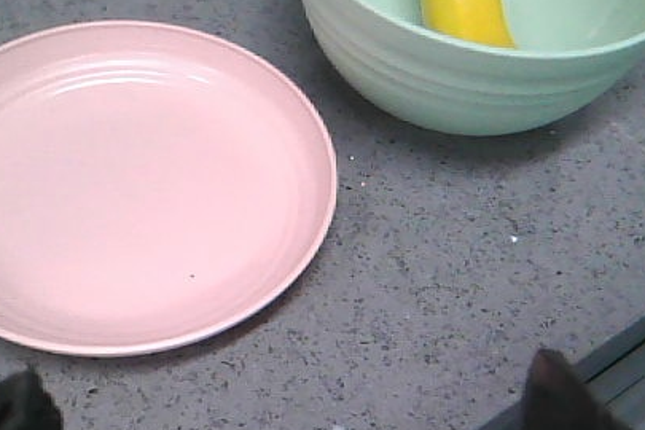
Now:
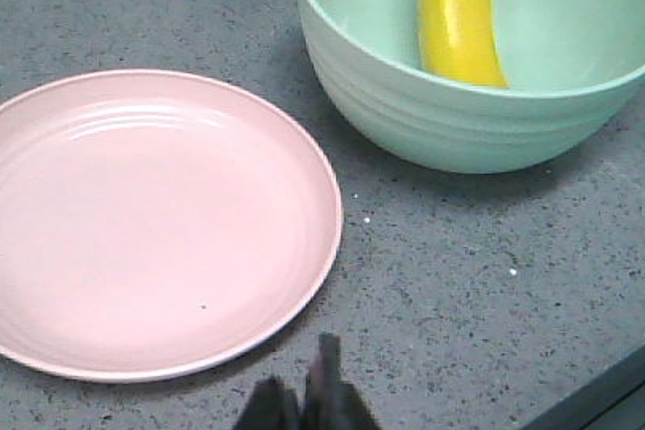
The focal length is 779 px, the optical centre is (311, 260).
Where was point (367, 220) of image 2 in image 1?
[362, 184]
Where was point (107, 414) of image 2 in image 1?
[92, 388]
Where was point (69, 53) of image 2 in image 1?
[49, 1]
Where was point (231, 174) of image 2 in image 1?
[221, 134]
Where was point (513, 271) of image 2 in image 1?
[514, 238]
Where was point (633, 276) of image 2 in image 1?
[637, 243]
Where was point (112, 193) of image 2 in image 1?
[95, 154]
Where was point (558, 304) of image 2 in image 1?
[559, 273]
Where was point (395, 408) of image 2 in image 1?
[391, 382]
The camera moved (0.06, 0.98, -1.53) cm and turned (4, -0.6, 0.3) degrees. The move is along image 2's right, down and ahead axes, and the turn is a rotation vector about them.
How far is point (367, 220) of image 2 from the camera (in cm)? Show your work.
Same point in image 1: (362, 184)
Lens distortion: small
Without the rotation = (362, 184) rotated by (-4, 0.6, -0.3) degrees = (370, 238)
Parallax in y = 238 - 220 = 18 px
Pixels from centre = 238 - 260 = -22 px
Depth = (focal length · move down - pixels from centre · move ahead) / parallax = (779 · 0.98 - (-22) · (-1.53)) / 18 = (763.42 - 33.66) / 18 = 729.76 / 18 = 40.5 cm
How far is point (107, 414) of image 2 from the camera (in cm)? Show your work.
Same point in image 1: (92, 388)
Lens distortion: small
Without the rotation = (92, 388) rotated by (-4, 0.6, -0.3) degrees = (99, 445)
Parallax in y = 445 - 414 = 31 px
Pixels from centre = 445 - 260 = 185 px
Depth = (focal length · move down - pixels from centre · move ahead) / parallax = (779 · 0.98 - 185 · (-1.53)) / 31 = (763.42 - (-283.05)) / 31 = 1046.47 / 31 = 33.8 cm
